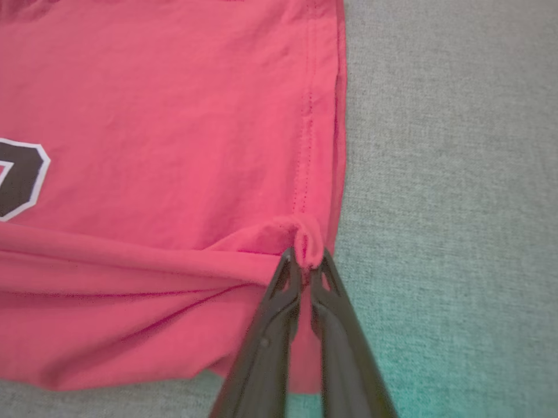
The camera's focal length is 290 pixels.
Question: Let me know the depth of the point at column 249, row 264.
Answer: 10.6 centimeters

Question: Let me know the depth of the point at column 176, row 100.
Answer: 15.7 centimeters

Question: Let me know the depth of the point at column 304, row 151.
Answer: 13.6 centimeters

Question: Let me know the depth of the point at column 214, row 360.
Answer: 10.2 centimeters

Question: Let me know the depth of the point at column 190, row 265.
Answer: 10.8 centimeters

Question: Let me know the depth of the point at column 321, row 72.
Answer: 15.8 centimeters

